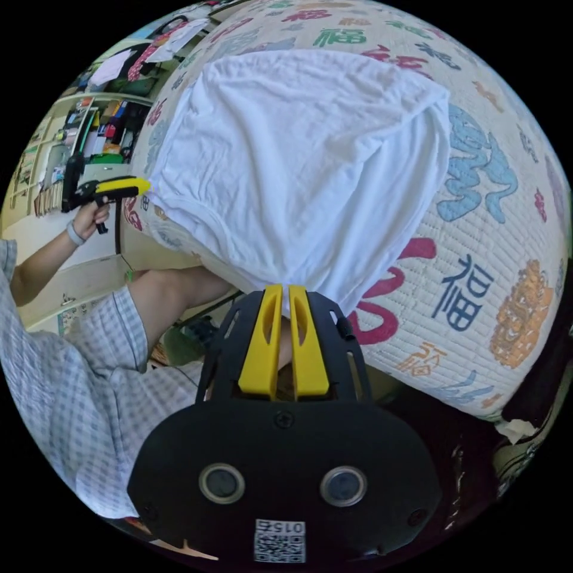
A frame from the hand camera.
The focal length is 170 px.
Checking: how far is the spot at pixel (240,199) from my camera right now? Answer in millimeters. Just the number.
204

Quick one: the spot at pixel (197,221) or the spot at pixel (355,251), which is farther out from the camera?
spot at pixel (197,221)

How far are the spot at pixel (363,319) and the spot at pixel (197,221) from each other? Answer in millimeters. Just the number.
292

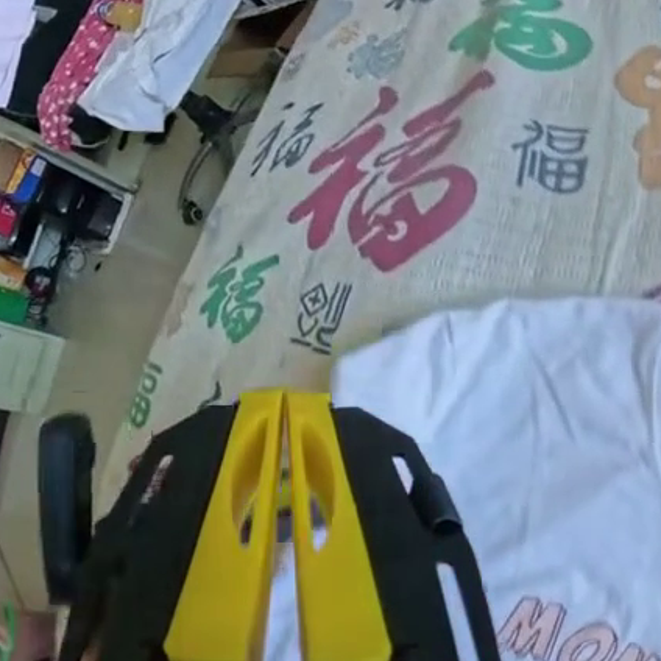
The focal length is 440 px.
Checking: how far is the spot at pixel (401,582) from my camera right now? Answer in millimeters. Just the number.
64

How far are the spot at pixel (362,627) and the spot at pixel (158,646) from each other? Answer in millimeters. Just the number.
32

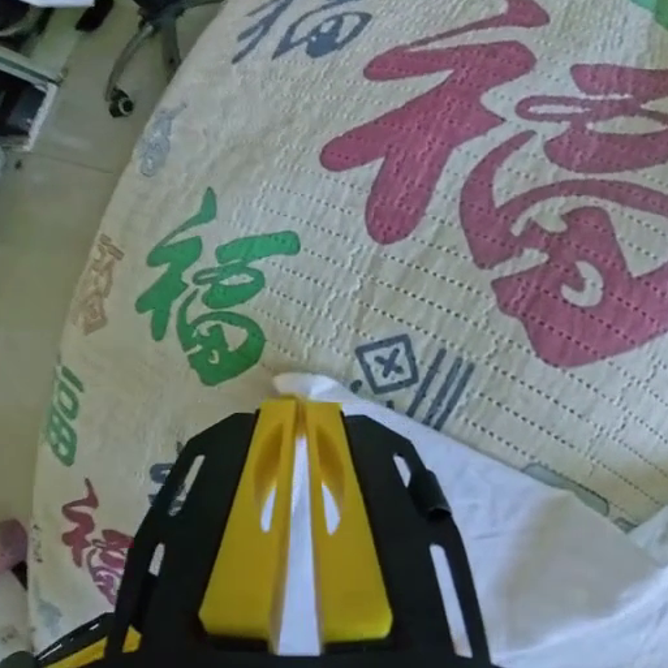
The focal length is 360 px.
Checking: how far is the spot at pixel (432,340) from my camera right now? Answer in millimeters. Just the number.
165

How far are the spot at pixel (432,340) and the spot at pixel (482,464) from each other? Answer in millimeters. Just the number.
61

